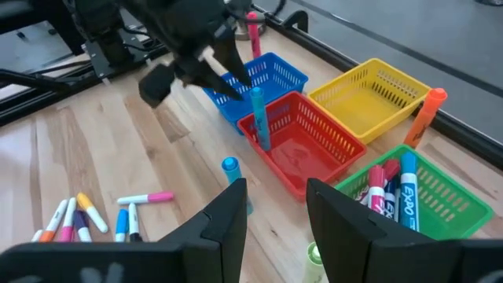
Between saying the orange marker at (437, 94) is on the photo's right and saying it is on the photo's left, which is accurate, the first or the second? the first
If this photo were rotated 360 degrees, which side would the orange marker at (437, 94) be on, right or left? right
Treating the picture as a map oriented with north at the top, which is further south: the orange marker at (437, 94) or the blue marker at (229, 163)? the blue marker
